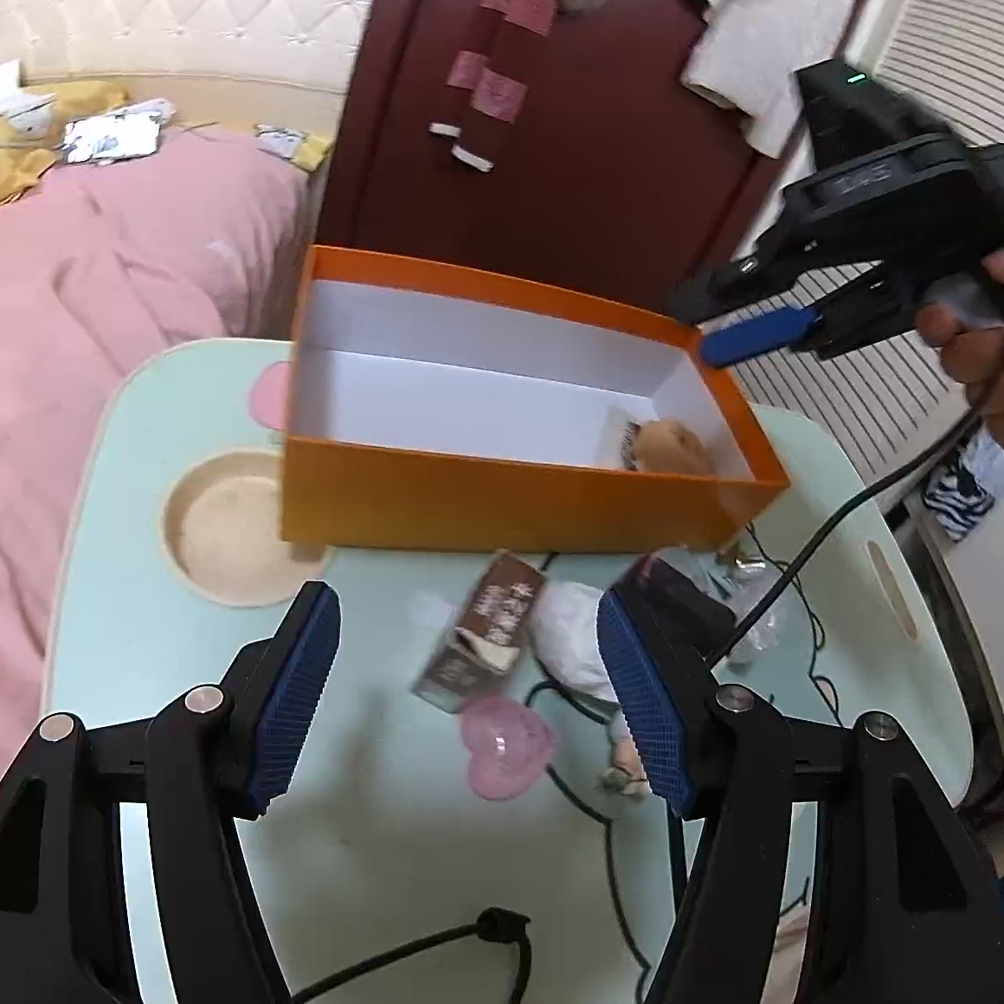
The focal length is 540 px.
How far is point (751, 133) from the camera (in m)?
0.699
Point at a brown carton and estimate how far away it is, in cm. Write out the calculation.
Location: (485, 632)
Endpoints: (455, 618), (518, 658)
Span in pixels = sqrt((518 - 455)^2 + (658 - 618)^2) = 75 px
True span: about 2.2 cm
Depth = focal length * true span / span in pixels = 540 * 2.2 / 75 = 15.8 cm
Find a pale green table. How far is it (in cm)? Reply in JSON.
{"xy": [147, 621], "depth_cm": 17.2}
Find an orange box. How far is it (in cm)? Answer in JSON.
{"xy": [521, 492], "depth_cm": 20.1}
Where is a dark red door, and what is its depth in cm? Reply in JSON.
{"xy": [554, 95], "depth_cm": 72.8}
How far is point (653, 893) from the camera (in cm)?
15.0
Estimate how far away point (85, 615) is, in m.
0.162
